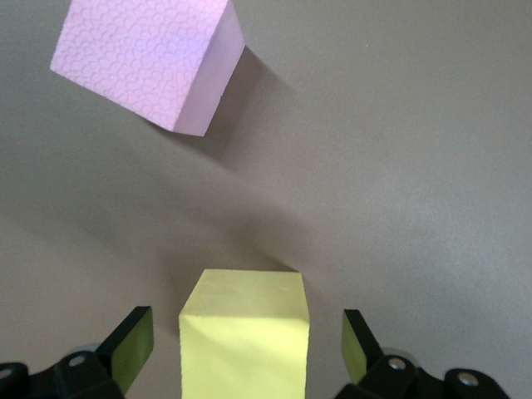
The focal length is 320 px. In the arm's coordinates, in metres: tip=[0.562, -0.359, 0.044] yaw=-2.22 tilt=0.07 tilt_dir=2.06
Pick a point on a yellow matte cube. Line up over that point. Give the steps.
Yellow matte cube: pixel (244, 336)
Spot straight below the gripper: (248, 324)
Offset right in the image ≈ -0.001 m
Offset up in the image ≈ -0.001 m
Image right, in the arm's axes = (cos(yaw), sin(yaw)) = (cos(-2.22), sin(-2.22)) = (-0.605, -0.797)
Image up, in the arm's axes = (-sin(yaw), cos(yaw)) = (0.797, -0.605)
Move = offset right * image right + offset up * image up = -0.001 * (-0.605, -0.797) + (-0.001) * (0.797, -0.605) = (0.000, 0.001) m
New position = tip + move = (0.562, -0.359) + (0.000, 0.001) = (0.562, -0.358) m
Distance to move = sqrt(0.000^2 + 0.001^2) = 0.001 m
Lined up before the move (within 0.02 m)? 0.001 < 0.02, so yes
